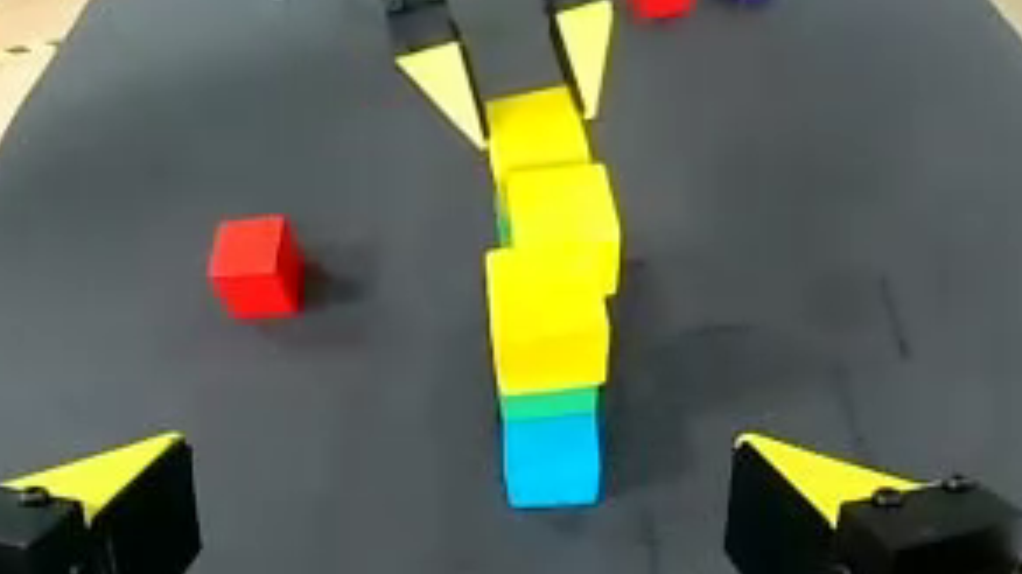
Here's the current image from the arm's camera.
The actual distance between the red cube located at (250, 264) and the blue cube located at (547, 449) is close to 142 mm.
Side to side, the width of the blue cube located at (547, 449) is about 30 mm.
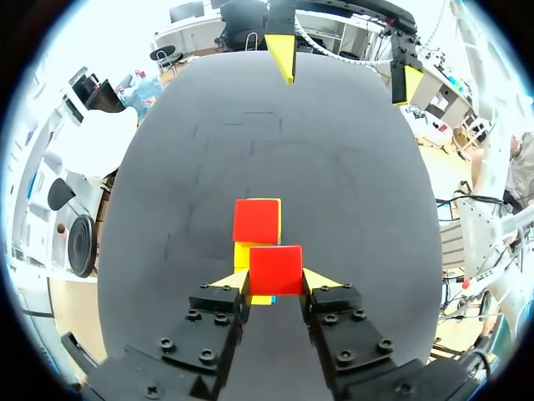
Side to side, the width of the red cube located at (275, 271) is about 31 mm.
